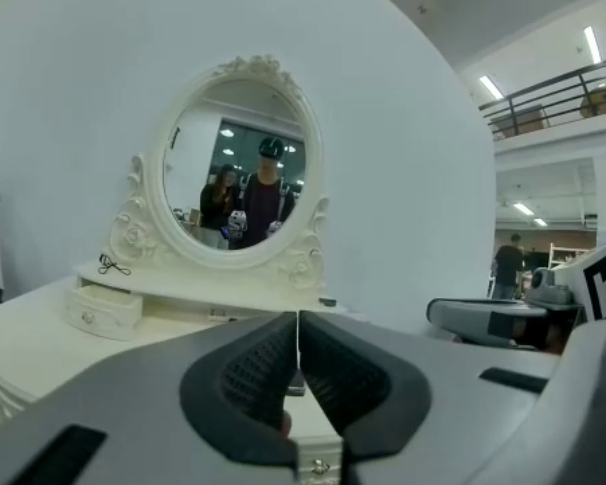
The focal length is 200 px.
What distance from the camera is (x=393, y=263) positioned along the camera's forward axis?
81.9cm

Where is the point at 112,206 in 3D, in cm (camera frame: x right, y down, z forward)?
(-56.5, -9.0, 46.0)

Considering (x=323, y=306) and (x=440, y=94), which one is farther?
(x=440, y=94)

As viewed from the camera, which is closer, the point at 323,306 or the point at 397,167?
the point at 323,306

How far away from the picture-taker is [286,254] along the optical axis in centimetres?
64.4

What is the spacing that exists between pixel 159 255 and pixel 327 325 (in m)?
0.603

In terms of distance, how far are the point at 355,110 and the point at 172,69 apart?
2.226ft

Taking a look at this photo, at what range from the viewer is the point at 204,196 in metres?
0.584

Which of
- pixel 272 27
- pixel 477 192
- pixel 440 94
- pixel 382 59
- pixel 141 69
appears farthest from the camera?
pixel 477 192

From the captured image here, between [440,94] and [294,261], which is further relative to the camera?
[440,94]

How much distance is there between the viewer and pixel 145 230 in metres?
0.495

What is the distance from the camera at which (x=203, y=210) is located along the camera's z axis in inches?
23.04

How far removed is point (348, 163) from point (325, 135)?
0.430 ft

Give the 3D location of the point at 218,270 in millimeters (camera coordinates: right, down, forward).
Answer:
(-251, 88, 582)

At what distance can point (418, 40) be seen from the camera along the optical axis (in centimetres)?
81.3

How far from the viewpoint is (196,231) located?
58.1cm

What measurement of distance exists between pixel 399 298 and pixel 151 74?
129.1 cm

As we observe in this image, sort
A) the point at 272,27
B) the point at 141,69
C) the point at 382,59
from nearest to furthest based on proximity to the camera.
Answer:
the point at 141,69 < the point at 272,27 < the point at 382,59

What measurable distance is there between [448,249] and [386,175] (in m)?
0.583

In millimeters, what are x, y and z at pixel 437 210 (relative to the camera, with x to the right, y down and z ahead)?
(673, -145, 908)

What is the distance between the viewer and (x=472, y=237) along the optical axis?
1.079 metres

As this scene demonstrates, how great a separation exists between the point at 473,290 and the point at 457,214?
0.587 metres

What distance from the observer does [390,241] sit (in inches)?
31.49
